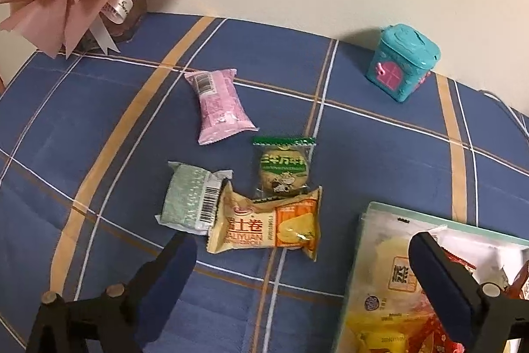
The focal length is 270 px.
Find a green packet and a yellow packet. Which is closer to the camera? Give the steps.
Green packet: at (286, 156), depth ≈ 27.1 cm
Yellow packet: at (286, 222), depth ≈ 21.9 cm
Comparison: 21.9 < 27.1
Closer: yellow packet
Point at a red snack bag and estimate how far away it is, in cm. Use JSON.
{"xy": [435, 351], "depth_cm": 16.7}
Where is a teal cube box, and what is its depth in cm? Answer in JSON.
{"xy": [406, 56], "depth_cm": 30.7}
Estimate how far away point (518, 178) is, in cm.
34.1
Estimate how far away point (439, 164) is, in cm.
32.2
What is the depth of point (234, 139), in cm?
29.4
